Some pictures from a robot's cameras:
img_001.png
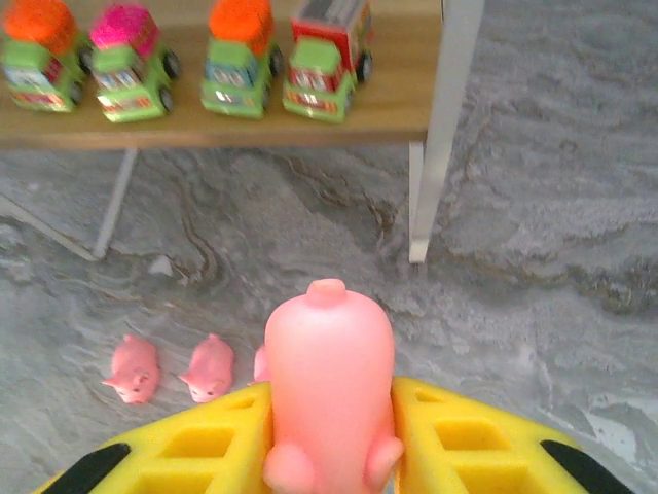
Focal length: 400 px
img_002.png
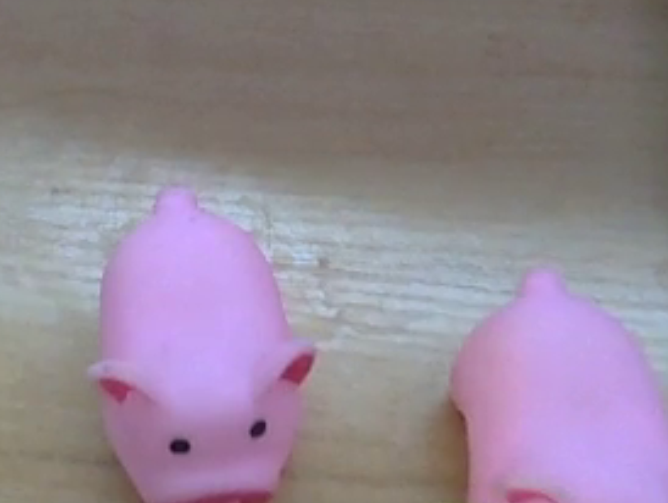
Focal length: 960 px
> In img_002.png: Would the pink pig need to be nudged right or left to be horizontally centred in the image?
right
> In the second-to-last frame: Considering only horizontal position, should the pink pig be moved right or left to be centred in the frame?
right
